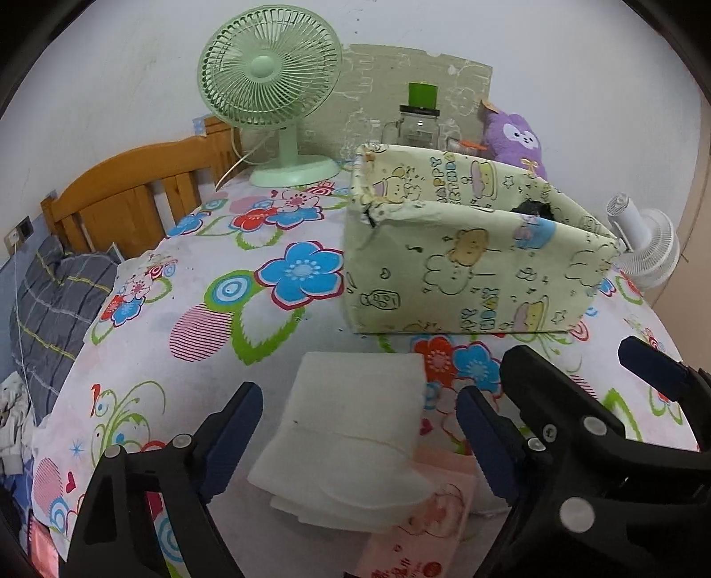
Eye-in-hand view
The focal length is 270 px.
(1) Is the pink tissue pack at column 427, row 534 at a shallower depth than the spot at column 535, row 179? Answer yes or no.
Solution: Yes
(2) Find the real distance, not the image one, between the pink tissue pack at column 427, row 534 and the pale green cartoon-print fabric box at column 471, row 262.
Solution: 139 mm
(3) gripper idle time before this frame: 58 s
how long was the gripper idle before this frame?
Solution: The gripper was idle for 58 s.
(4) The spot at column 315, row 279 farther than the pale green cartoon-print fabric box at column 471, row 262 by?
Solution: 93 mm
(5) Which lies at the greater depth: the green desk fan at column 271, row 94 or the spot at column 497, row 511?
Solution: The green desk fan at column 271, row 94
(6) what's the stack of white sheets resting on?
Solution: The white sheets are on the flowered tablecloth, partly over a pink packet.
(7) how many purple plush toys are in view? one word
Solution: One
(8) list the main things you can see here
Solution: A green fan, a smaller white fan, a cartoon-print box, a purple plush, a jar with a green lid, white sheets, a pink packet and a wooden headboard.
